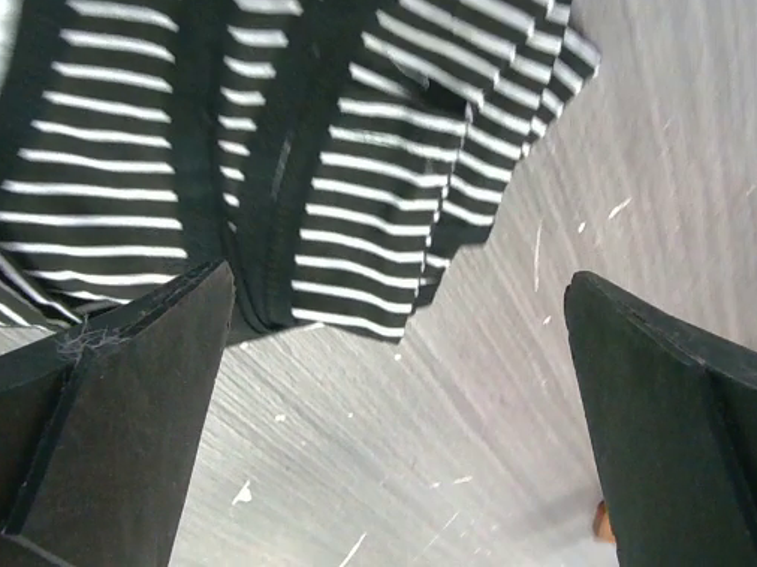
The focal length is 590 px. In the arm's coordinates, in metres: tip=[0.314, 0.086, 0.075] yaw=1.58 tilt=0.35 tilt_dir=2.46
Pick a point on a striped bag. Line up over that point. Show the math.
Striped bag: pixel (226, 74)
Going straight down, the gripper lands at: (366, 183)
Gap right in the image ≈ -0.038 m
Gap up in the image ≈ 0.037 m
Image right, in the arm's axes = (cos(yaw), sin(yaw)) = (cos(1.58), sin(1.58)) = (-0.009, 1.000)
Image up, in the arm's axes = (-sin(yaw), cos(yaw)) = (-1.000, -0.009)
Move = gap right * image right + gap up * image up = -0.038 * (-0.009, 1.000) + 0.037 * (-1.000, -0.009) = (-0.037, -0.038) m
Target = tip + move = (0.314, 0.086) + (-0.037, -0.038) = (0.277, 0.048) m
Distance to move = sqrt((-0.037)^2 + (-0.038)^2) = 0.053 m
Already lined up (within 0.02 m)? 0.053 >= 0.02, so no
